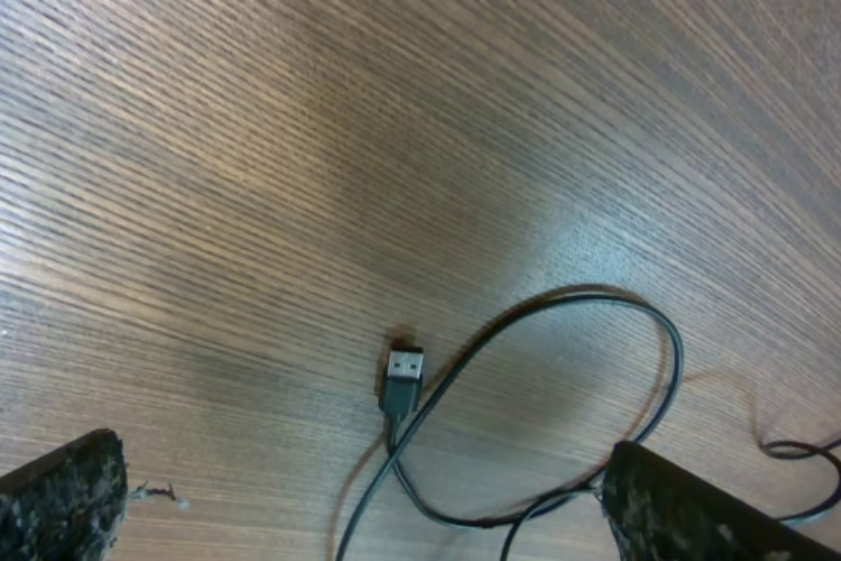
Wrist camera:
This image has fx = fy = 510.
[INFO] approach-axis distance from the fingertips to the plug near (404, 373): 8.8 centimeters.
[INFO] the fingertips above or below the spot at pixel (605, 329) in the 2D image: Below.
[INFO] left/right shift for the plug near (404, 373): Right 1.3 centimeters.
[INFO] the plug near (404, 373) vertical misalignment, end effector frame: Down 4.4 centimeters.
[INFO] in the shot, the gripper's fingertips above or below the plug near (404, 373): Below.
